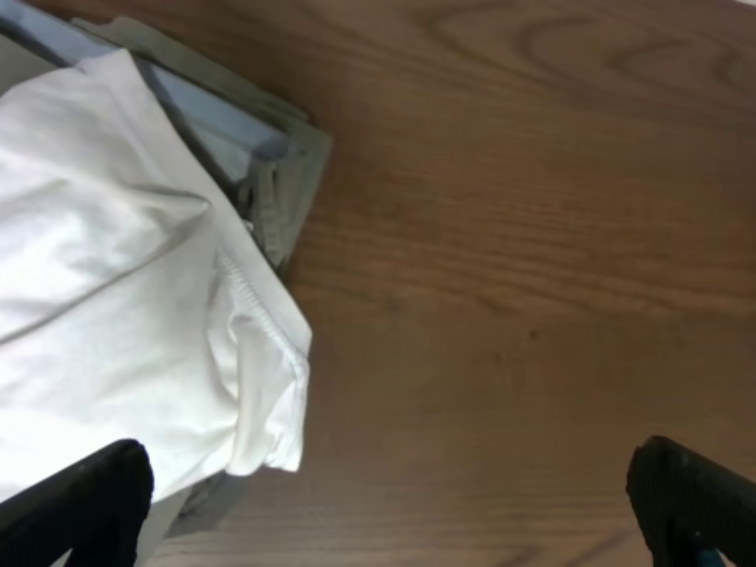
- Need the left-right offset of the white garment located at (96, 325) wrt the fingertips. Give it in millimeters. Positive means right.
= -132
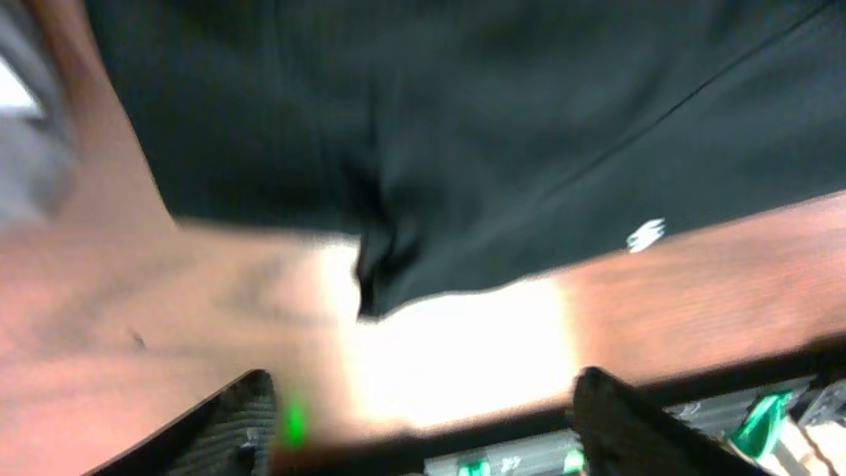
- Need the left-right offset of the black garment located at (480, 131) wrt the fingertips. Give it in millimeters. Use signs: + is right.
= +23
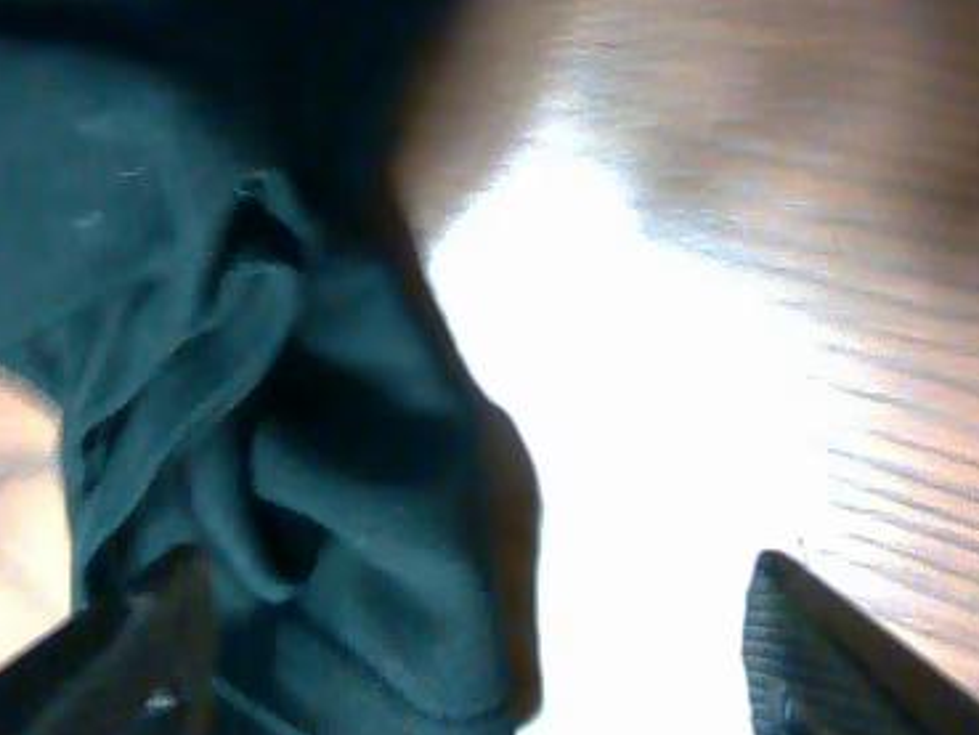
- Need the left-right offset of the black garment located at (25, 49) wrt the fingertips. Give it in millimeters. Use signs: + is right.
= -88
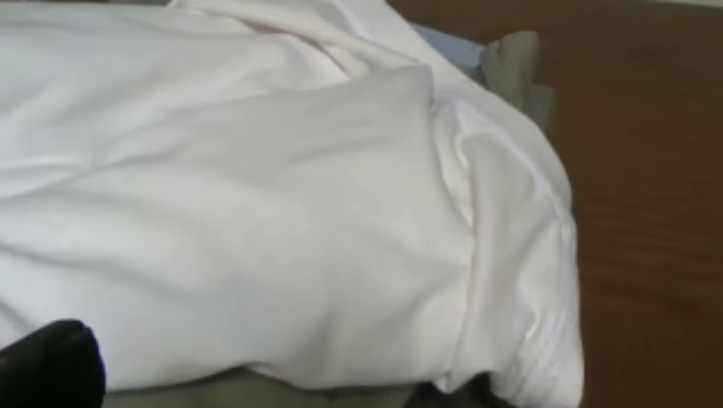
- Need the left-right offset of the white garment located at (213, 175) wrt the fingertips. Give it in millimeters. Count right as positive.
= -68
